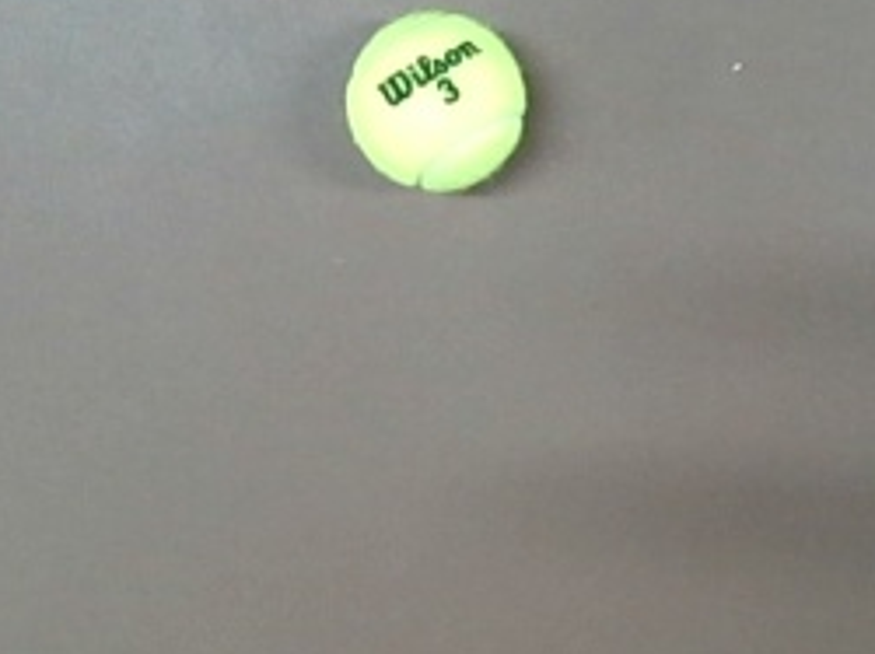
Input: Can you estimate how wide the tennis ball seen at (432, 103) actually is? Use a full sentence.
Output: In reality, the tennis ball seen at (432, 103) is 66 millimeters wide.
